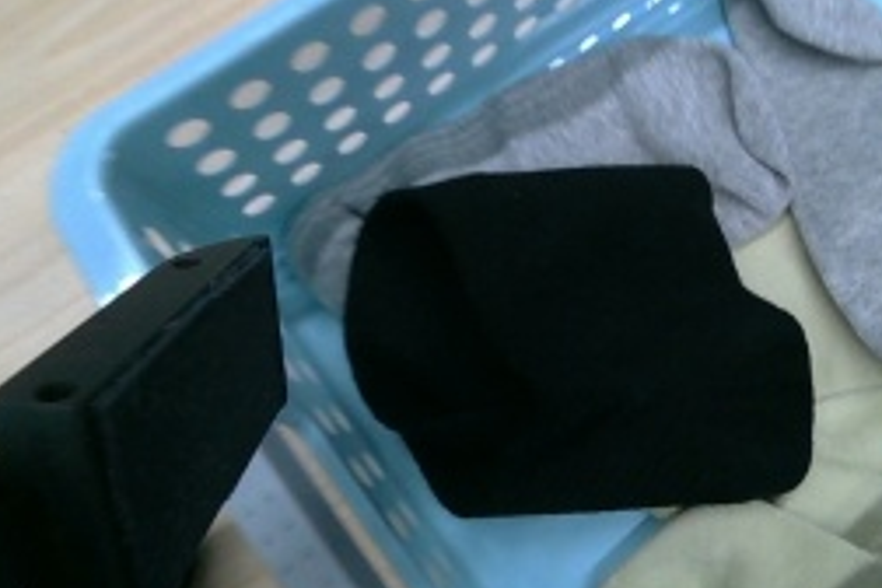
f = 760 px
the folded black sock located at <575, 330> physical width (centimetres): 11.8
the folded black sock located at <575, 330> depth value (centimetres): 17.5
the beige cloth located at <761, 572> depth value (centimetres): 20.4
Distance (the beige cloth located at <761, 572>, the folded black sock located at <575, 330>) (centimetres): 8.9
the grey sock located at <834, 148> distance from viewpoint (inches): 9.0
